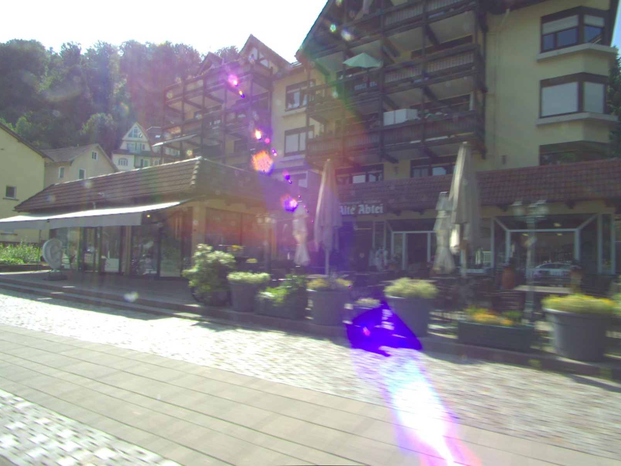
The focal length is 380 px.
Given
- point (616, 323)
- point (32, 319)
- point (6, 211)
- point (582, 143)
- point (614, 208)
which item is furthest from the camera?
point (6, 211)

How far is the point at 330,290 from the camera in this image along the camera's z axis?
678cm

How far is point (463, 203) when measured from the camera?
32.1ft

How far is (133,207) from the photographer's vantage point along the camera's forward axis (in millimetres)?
13827

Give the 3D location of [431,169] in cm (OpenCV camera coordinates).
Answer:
(598, -299, 1866)

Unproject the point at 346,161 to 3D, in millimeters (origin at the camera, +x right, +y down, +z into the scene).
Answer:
(1863, -3508, 19445)

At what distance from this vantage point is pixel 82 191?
1770 cm

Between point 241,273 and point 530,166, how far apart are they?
13.8m

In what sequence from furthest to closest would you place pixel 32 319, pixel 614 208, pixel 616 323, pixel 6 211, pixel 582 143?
pixel 6 211 → pixel 582 143 → pixel 614 208 → pixel 32 319 → pixel 616 323

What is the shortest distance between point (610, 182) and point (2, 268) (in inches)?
997

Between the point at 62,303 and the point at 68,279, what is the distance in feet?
16.2

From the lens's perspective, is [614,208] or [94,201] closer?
[614,208]

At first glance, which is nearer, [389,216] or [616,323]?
[616,323]

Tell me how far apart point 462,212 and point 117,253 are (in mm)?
17868

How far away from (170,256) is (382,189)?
952 centimetres

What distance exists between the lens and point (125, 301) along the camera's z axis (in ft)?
33.8

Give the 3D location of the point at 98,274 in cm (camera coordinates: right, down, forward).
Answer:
(-930, 175, 1699)

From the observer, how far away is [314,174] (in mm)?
20928

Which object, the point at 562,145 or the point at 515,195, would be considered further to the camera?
the point at 562,145

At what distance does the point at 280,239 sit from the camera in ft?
60.4

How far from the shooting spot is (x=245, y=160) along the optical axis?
76.5 ft

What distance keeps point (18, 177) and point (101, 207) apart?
122ft

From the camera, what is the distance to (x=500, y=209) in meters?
14.7
